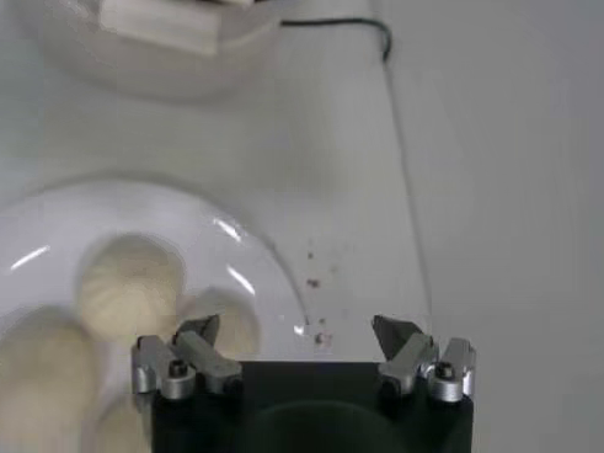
Q1. So how far away from us is the spot at (358, 89) in this picture (inches)?
A1. 19.6 inches

Q2. Please estimate how far the spot at (358, 89) lies from the spot at (554, 181). Use inches.
A2. 9.3 inches

Q3. Give the depth of the spot at (554, 181) relative to the camera. Use inches.
A3. 15.1 inches

Q4. How far from the camera would you say the spot at (165, 255) is (inches)?
A4. 13.9 inches

Q5. Could you estimate how far the spot at (99, 46) is from the camera (inches)?
A5. 15.0 inches

Q6. Depth to the spot at (42, 239), please. Use inches.
A6. 12.2 inches

Q7. the camera and the spot at (254, 266) more than 7 inches apart? Reply YES or NO.
A7. YES

Q8. What's the depth to the spot at (386, 404) (inches)?
A8. 5.6 inches

